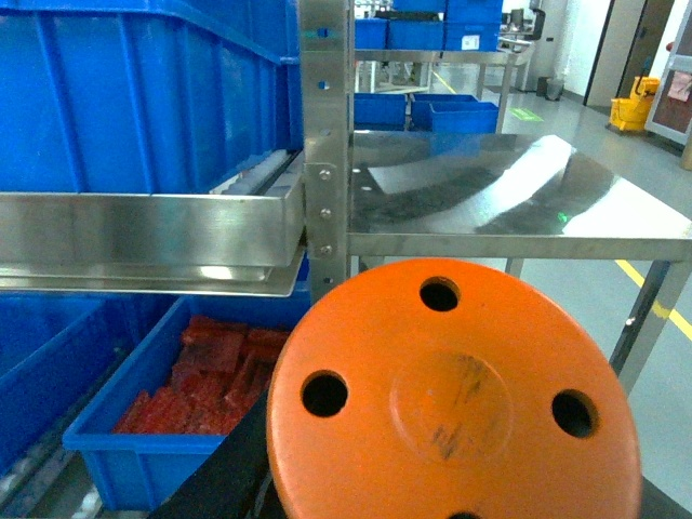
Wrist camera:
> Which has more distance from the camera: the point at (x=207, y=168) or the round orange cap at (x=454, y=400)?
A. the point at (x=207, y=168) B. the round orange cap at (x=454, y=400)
A
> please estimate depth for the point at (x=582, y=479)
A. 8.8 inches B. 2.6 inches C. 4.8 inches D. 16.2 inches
B
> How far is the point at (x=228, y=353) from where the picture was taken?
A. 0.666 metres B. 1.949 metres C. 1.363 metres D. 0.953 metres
D
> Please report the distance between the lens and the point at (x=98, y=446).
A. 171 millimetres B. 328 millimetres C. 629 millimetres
C
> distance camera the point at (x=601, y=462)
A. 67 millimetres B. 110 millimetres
A
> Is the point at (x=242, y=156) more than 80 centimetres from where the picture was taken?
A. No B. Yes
A
